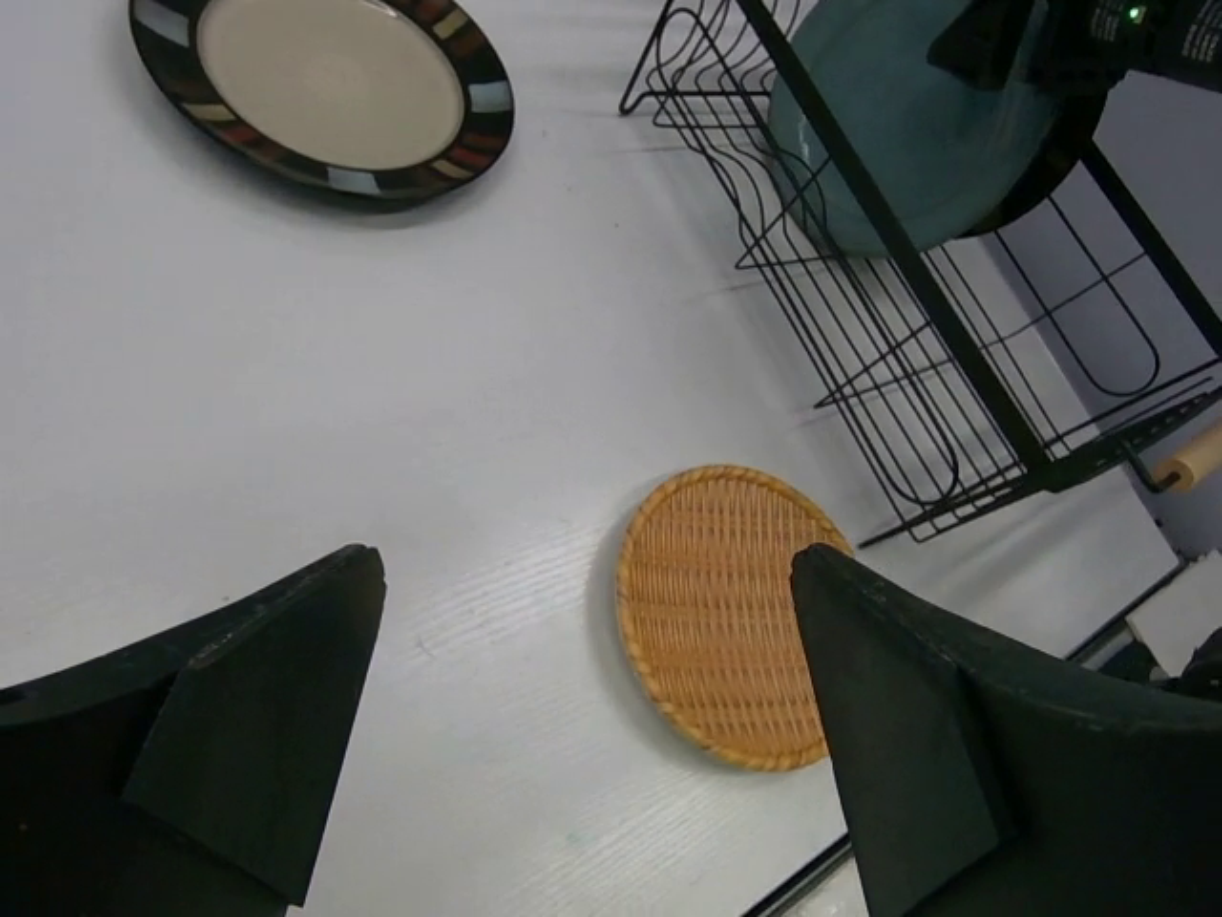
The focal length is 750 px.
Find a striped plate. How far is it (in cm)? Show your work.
Pixel: (455, 109)
Opposite edges: (174, 104), (512, 104)
Size in pixels = 512 - 174 = 338 px
True size ≈ 20.4 cm
Depth = focal length · true size / size in pixels = 750 · 20.4 / 338 = 45.3 cm
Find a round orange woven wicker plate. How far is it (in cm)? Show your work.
Pixel: (715, 539)
Opposite edges: (710, 752), (745, 468)
Size in pixels = √((745 - 710)² + (752 - 468)²) = 286 px
True size ≈ 17.0 cm
Depth = focal length · true size / size in pixels = 750 · 17.0 / 286 = 44.6 cm
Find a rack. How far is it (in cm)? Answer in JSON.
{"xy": [940, 383], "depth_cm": 62.6}
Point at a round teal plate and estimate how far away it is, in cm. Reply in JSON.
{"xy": [944, 144], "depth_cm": 53.6}
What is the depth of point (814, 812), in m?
0.417
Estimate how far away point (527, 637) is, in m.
0.386
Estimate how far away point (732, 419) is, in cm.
50.6
